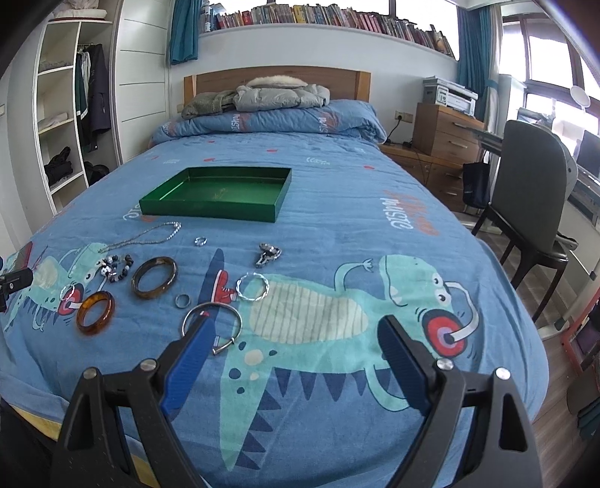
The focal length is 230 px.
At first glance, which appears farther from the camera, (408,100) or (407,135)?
(407,135)

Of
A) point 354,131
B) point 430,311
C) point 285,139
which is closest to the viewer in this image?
point 430,311

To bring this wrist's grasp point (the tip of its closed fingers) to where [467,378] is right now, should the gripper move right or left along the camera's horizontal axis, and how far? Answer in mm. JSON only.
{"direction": "right", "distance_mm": 63}

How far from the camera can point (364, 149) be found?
3.390 ft

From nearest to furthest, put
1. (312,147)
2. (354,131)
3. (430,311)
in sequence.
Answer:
(430,311), (312,147), (354,131)

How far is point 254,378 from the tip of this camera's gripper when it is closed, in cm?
10.9

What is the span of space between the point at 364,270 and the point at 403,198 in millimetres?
329

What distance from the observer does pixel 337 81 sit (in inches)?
56.07

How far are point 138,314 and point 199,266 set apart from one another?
109 mm

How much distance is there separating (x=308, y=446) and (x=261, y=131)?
1461 mm

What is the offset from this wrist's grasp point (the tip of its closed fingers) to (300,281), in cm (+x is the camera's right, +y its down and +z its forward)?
(0.4, 0.0, 15.7)

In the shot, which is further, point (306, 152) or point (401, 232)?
point (306, 152)

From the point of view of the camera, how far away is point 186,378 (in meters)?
0.076

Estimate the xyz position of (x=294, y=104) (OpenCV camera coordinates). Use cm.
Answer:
(-1.5, -91.2, 120.8)

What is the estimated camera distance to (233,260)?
12.21 inches

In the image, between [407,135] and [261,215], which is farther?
[407,135]

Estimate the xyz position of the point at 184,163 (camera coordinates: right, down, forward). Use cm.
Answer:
(-40.9, -32.3, 72.1)

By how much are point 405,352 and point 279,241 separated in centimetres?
28.5

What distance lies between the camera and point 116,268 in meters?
0.293

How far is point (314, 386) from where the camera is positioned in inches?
7.33

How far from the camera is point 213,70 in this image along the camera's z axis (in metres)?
1.402

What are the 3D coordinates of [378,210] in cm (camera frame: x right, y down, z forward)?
(16.9, -8.8, 45.3)

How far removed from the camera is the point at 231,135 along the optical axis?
1.202m

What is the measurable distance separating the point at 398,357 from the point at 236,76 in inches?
81.27

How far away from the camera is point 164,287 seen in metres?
0.258

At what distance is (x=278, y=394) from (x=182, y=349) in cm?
13.7

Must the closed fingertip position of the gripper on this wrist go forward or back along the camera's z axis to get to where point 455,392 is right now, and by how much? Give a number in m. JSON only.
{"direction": "back", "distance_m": 0.077}
